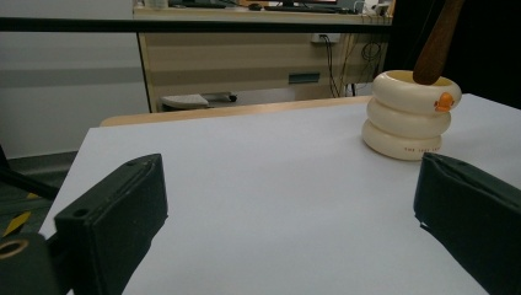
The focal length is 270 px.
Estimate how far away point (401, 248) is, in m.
0.22
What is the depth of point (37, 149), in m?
1.28
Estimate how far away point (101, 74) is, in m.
1.23
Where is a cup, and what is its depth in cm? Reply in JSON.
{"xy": [411, 116], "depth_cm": 32.1}
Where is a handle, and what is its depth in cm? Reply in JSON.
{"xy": [438, 41], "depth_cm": 33.2}
